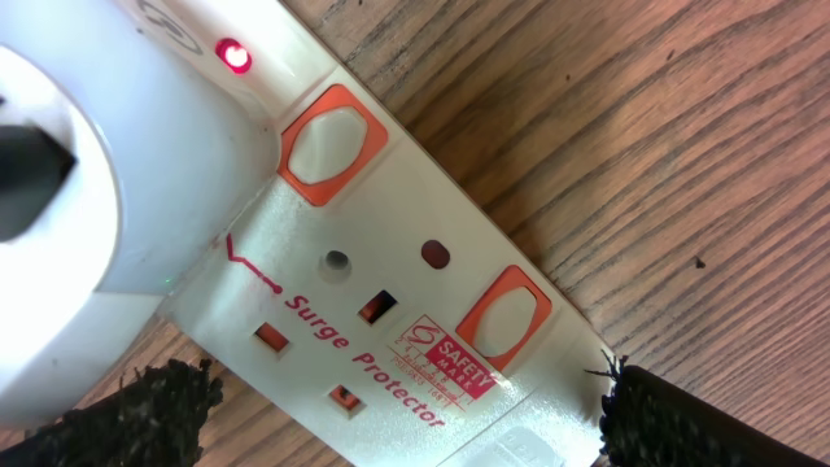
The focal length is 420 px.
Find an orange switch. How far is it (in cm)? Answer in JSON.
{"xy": [502, 322], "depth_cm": 9.4}
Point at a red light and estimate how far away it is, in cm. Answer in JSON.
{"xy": [231, 52], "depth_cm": 7.6}
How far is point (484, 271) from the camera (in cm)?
9.2
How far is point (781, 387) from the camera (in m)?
0.130
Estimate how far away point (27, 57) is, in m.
0.046
